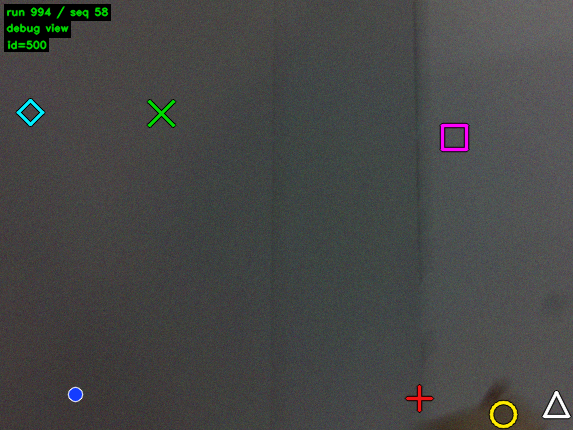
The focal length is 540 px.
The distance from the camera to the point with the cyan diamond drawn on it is 44.8 centimetres.
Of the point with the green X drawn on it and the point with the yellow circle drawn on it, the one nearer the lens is the point with the yellow circle drawn on it.
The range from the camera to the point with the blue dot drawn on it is 46.4 centimetres.
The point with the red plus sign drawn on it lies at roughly 89.6 centimetres from the camera.
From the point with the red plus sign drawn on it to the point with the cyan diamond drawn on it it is 72.8 centimetres.
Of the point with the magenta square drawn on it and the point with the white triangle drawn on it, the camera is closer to the point with the white triangle drawn on it.
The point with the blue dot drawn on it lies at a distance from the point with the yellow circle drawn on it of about 33.5 centimetres.
